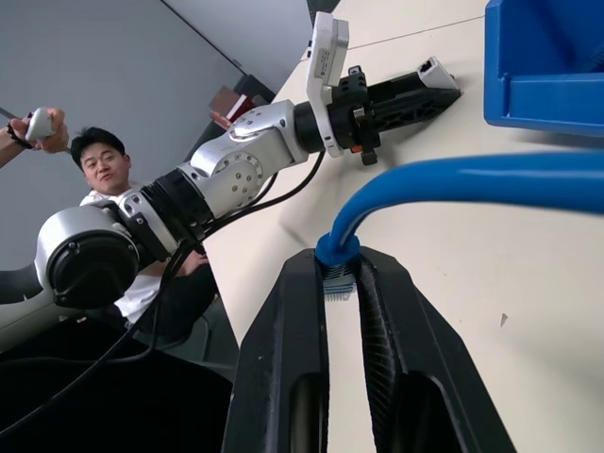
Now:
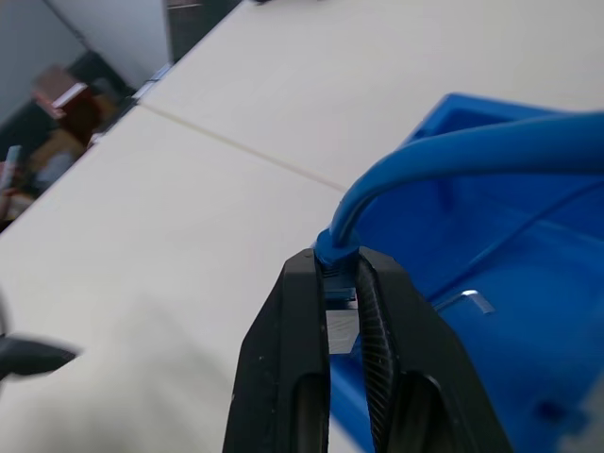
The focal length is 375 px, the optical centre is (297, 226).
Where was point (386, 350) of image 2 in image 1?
on the gripper
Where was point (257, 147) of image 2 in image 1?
[419, 29]
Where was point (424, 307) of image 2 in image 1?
on the gripper
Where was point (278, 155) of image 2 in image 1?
[443, 21]
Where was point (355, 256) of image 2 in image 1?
on the gripper
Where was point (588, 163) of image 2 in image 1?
on the gripper
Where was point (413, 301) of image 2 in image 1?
on the gripper
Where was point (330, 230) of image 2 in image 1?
on the gripper
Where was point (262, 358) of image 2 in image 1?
on the gripper
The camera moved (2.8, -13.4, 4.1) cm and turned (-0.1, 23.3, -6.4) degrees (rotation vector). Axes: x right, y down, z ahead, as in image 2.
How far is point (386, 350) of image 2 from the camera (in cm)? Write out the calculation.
In image 1: it moves with the camera, so can't triangulate
Estimated depth ≈ 6.4 cm
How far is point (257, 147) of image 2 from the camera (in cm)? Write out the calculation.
In image 1: (419, 29)
Lens distortion: small
Without the rotation = (419, 29) rotated by (0.1, -23.3, 6.4) degrees = (283, 45)
Disparity in y = 45 − 147 = -102 px
Pixels from centre = 45 − 226 = -181 px
Depth = (focal length × move down − pixels from centre × move ahead) / disparity = (375 × (-13.4) − (-181) × 4.1) / (-102) = (-5025 − (-742.1)) / (-102) = -4282.9 / (-102) = 42.0 cm
